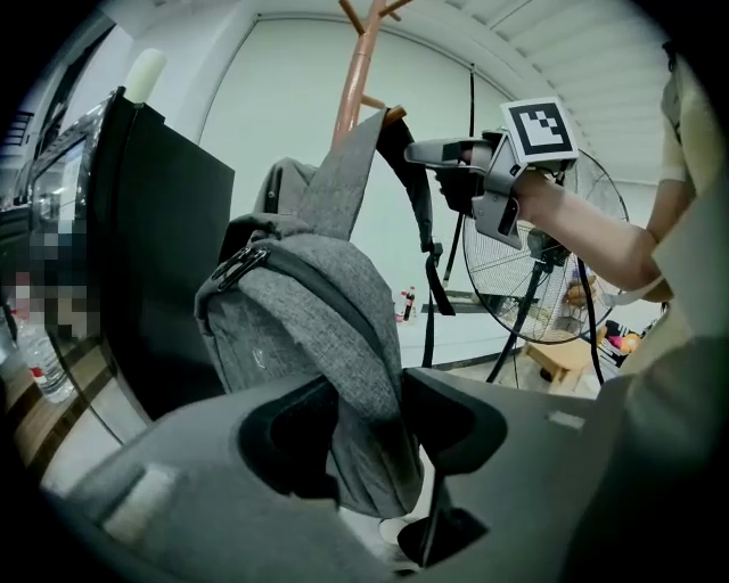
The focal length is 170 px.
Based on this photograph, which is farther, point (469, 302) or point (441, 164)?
point (469, 302)

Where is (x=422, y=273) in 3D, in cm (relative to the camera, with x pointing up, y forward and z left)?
(10.0, 114.2, -38.2)

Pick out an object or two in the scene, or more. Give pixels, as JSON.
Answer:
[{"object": "rack", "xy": [357, 79]}]

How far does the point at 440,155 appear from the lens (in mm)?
159

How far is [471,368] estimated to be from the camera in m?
1.319

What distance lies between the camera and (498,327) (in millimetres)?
1585

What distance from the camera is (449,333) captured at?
1277mm

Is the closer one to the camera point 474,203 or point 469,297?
point 474,203

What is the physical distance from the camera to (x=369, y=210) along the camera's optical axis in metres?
0.926

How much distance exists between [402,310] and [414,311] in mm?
109

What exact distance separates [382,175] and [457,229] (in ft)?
2.069

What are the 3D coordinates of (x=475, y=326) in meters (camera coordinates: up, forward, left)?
(-0.360, 1.456, -1.038)

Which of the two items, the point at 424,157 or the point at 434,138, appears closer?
the point at 424,157

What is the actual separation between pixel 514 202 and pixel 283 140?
1.067 metres

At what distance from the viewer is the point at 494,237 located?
16.9cm

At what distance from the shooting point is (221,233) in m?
0.353

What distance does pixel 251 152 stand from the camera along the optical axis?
26.30 inches

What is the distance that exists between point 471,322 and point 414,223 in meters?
1.097
